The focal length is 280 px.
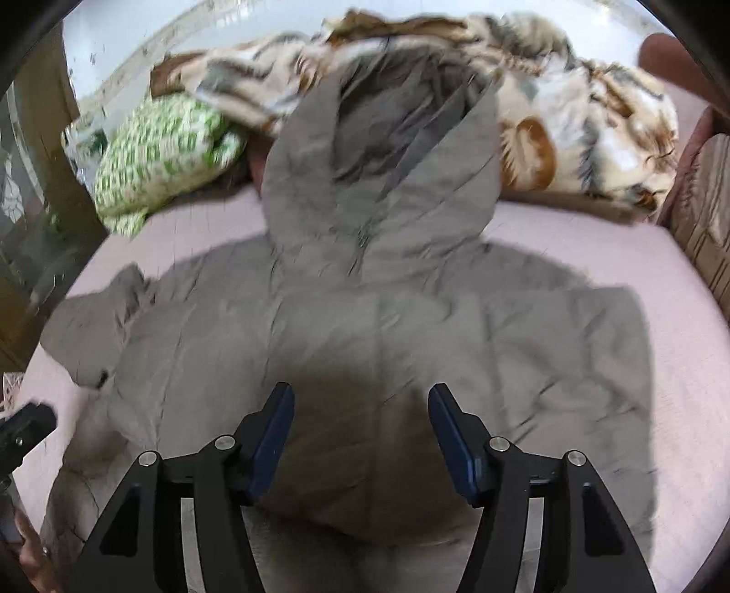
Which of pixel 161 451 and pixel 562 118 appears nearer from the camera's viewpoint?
pixel 161 451

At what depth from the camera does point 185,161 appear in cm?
34.5

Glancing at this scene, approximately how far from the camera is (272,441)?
83 mm

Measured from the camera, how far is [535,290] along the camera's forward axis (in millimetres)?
178

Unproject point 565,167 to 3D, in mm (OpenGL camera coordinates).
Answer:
(283, 203, -268)

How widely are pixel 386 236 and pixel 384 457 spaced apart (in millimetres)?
185

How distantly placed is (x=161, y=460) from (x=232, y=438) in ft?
0.086

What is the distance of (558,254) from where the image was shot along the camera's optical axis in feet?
0.892

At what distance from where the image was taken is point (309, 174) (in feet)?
0.849

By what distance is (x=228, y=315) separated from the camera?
0.181 meters

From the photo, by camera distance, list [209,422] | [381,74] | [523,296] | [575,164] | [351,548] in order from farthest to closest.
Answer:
[575,164] → [381,74] → [523,296] → [209,422] → [351,548]

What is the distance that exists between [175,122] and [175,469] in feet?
1.679

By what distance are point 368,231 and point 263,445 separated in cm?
22.4

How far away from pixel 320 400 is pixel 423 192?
8.10 inches

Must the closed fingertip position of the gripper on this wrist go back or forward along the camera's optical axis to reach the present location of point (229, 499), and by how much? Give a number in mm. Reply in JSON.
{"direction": "back", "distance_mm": 77}

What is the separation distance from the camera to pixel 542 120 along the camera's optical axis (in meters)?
0.261

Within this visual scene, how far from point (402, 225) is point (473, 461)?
0.214 meters

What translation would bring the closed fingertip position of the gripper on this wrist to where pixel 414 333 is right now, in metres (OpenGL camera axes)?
(0.031, 0.025, -0.036)

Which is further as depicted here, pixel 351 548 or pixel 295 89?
pixel 295 89

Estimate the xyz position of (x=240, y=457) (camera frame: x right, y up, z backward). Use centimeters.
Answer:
(-3.5, -4.2, -7.0)

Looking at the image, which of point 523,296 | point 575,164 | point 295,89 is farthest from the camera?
point 295,89

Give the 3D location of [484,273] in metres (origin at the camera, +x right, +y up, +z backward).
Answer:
(0.105, 0.035, -0.219)

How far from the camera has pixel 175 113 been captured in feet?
1.013

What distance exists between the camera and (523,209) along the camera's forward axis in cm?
34.6

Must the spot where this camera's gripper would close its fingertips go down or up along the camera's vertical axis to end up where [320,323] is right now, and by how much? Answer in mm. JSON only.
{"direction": "up", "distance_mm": 32}

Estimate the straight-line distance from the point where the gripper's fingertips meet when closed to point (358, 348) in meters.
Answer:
0.034

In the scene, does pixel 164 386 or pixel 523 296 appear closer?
pixel 164 386
